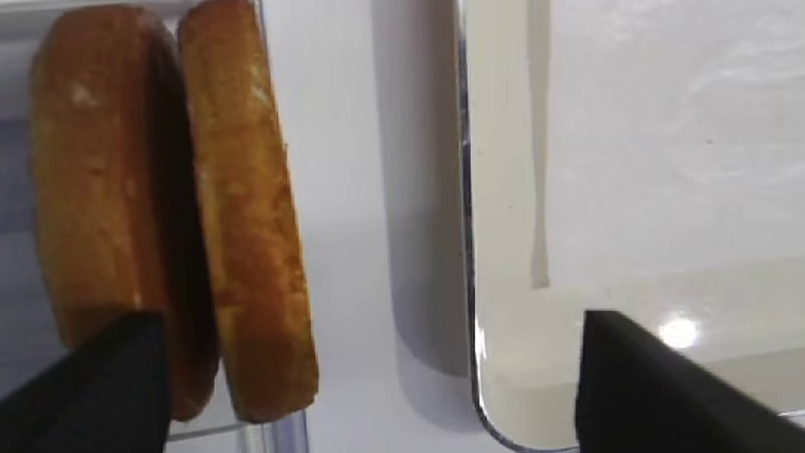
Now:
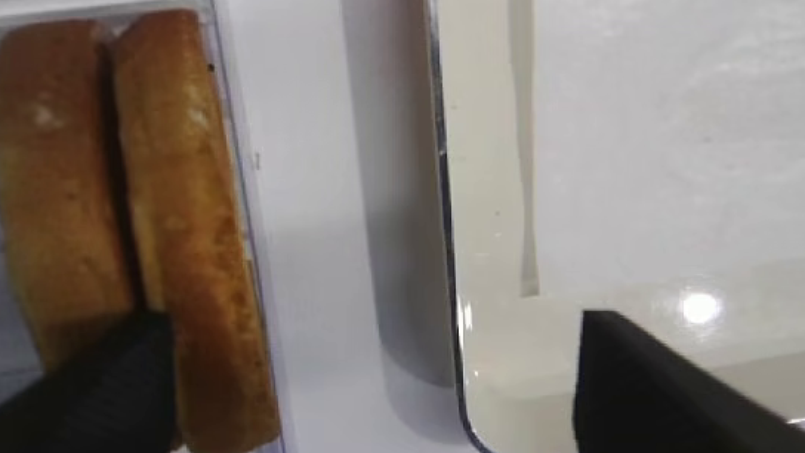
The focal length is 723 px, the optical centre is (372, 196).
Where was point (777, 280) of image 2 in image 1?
[773, 280]
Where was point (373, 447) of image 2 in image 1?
[385, 435]
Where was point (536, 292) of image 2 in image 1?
[546, 284]
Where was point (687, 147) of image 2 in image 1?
[690, 149]
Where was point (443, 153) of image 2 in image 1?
[466, 143]
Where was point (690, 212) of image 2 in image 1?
[692, 211]
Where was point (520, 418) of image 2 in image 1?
[528, 407]
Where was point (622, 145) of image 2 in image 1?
[629, 145]
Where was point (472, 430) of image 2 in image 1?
[484, 414]
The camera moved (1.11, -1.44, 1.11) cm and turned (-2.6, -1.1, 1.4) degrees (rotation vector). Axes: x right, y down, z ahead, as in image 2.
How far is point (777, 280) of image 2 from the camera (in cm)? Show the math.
Same point in image 1: (773, 280)
Lens distortion: small
Without the rotation = (773, 280) rotated by (2.6, 1.1, -1.4) degrees = (791, 238)
Shift in y = 238 − 280 = -42 px
Pixels from centre = 238 − 196 = 42 px
Depth = (focal length × move down − pixels from centre × move ahead) ÷ shift = (723 × (-1.44) − 42 × 1.11) ÷ (-42) = (-1041.12 − 46.62) ÷ (-42) = -1087.74 ÷ (-42) = 25.9 cm
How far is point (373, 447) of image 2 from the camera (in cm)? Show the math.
Same point in image 1: (385, 435)
Lens distortion: small
Without the rotation = (385, 435) rotated by (2.6, 1.1, -1.4) degrees = (404, 399)
Shift in y = 399 − 447 = -48 px
Pixels from centre = 399 − 196 = 203 px
Depth = (focal length × move down − pixels from centre × move ahead) ÷ shift = (723 × (-1.44) − 203 × 1.11) ÷ (-48) = (-1041.12 − 225.33) ÷ (-48) = -1266.45 ÷ (-48) = 26.4 cm
